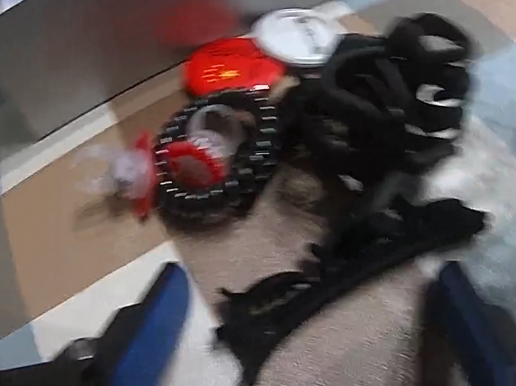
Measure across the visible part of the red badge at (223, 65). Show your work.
Real size ≈ 4.0 cm
Opposite edges: (181, 72), (274, 58)
Size in pixels = sqrt((274 - 181)^2 + (72 - 58)^2) = 94 px
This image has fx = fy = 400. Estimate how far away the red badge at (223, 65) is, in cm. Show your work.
Distance = focal length * real size / size in pixels = 400 * 4.0 / 94 = 17.0 cm
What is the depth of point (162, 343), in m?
0.088
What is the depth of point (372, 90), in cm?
10.7
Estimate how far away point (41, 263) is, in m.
0.120
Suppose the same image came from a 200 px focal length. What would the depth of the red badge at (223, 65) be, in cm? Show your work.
Distance = focal length * real size / size in pixels = 200 * 4.0 / 94 = 8.5 cm
